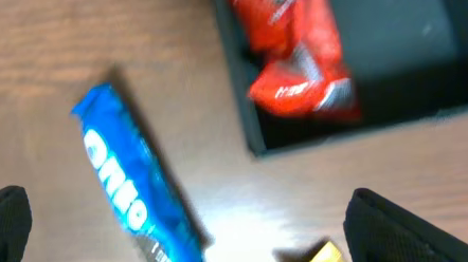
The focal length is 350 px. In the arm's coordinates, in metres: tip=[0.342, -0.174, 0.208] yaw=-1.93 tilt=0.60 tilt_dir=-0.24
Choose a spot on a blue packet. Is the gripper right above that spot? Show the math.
Blue packet: at (145, 204)
Spot straight below the gripper: (203, 155)
Error right in the image ≈ -0.044 m
Error up in the image ≈ -0.036 m
Image right, in the arm's axes = (cos(yaw), sin(yaw)) = (cos(-1.93), sin(-1.93)) = (-0.352, -0.936)
Image up, in the arm's axes = (-sin(yaw), cos(yaw)) = (0.936, -0.352)
Move = error right * image right + error up * image up = -0.044 * (-0.352, -0.936) + (-0.036) * (0.936, -0.352) = (-0.018, 0.054) m
Goal = tip + move = (0.342, -0.174) + (-0.018, 0.054) = (0.324, -0.120) m
Distance to move = sqrt((-0.018)^2 + 0.054^2) = 0.057 m
Lined up (within 0.02 m)? 0.057 >= 0.02, so no
